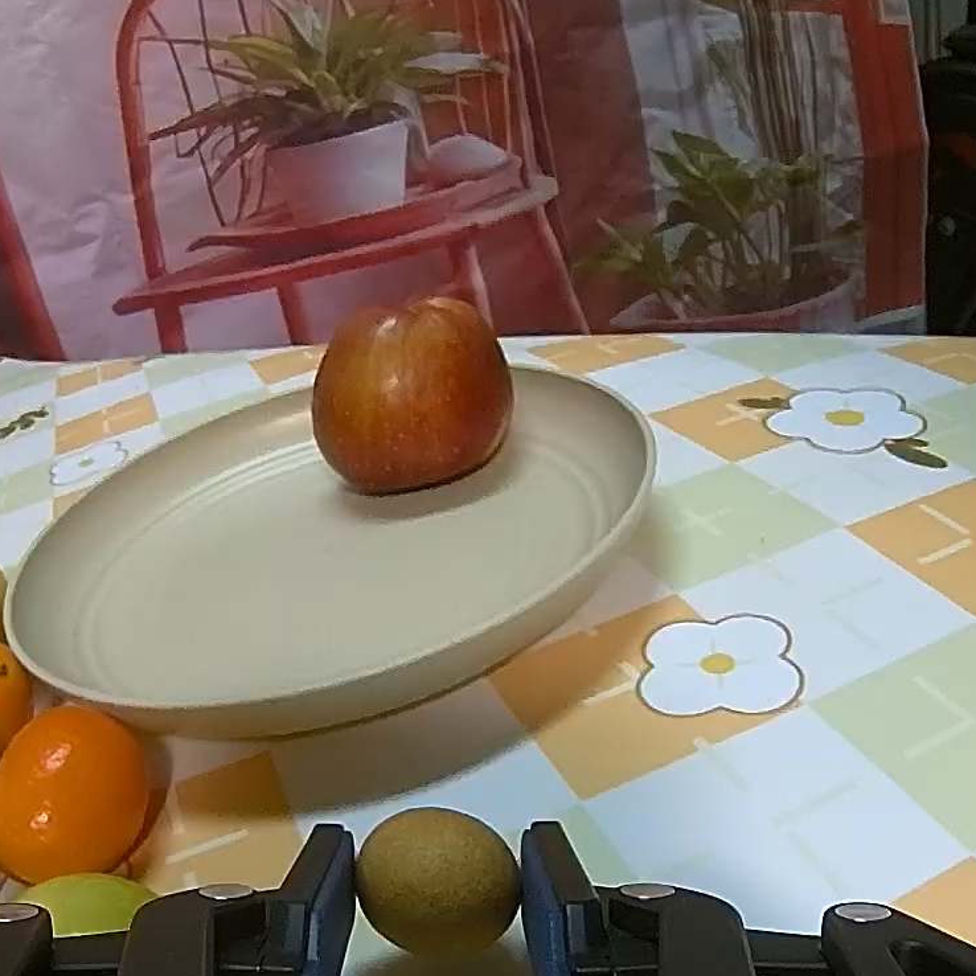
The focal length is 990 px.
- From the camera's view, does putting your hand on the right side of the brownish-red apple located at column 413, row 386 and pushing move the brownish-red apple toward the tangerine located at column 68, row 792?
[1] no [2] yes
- 2
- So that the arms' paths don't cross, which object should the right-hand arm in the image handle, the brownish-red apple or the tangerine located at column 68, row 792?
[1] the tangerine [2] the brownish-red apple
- 2
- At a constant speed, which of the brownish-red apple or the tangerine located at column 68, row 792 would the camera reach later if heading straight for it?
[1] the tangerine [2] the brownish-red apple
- 2
